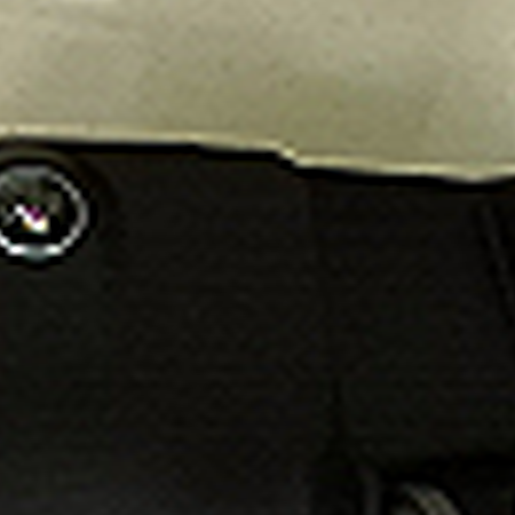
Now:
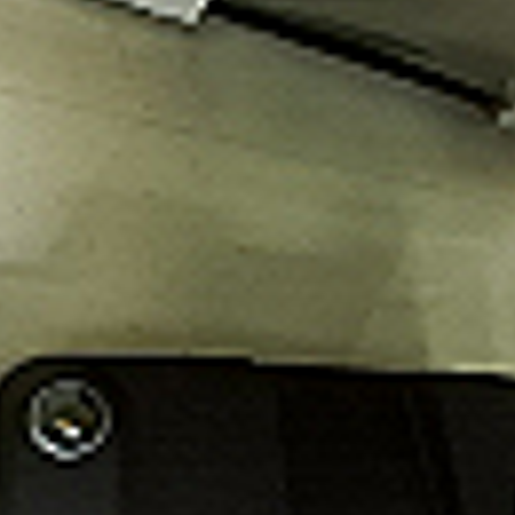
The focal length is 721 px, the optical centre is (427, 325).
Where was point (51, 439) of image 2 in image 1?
[7, 235]
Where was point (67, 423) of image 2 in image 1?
[30, 218]
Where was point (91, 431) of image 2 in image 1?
[63, 227]
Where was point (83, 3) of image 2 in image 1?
out of view
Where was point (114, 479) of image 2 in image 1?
[96, 286]
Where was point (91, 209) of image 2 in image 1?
[112, 14]
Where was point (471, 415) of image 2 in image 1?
out of view
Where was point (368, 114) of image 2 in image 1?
out of view
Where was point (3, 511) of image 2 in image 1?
out of view
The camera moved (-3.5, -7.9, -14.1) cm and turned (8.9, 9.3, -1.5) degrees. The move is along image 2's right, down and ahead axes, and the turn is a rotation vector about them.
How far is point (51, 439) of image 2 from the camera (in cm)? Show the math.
Match in image 1: (7, 235)
Lens distortion: small
With the camera's turn undone = (7, 235) rotated by (-8.9, -9.3, 1.5) degrees = (-161, 330)
Disparity in x = -161 − 51 = -212 px
Pixels from centre = -161 − 427 = -588 px
Depth = (focal length × move right − pixels from centre × move ahead) / disparity = (721 × (-3.5) − (-588) × (-14.1)) / (-212) = (-2523.5 − 8290.8) / (-212) = -10814.3 / (-212) = 51.0 cm
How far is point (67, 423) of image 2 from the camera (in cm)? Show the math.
Match in image 1: (30, 218)
Lens distortion: small
With the camera's turn undone = (30, 218) rotated by (-8.9, -9.3, 1.5) degrees = (-131, 312)
Disparity in x = -131 − 67 = -198 px
Pixels from centre = -131 − 427 = -558 px
Depth = (focal length × move right − pixels from centre × move ahead) / disparity = (721 × (-3.5) − (-558) × (-14.1)) / (-198) = (-2523.5 − 7867.8) / (-198) = -10391.3 / (-198) = 52.5 cm
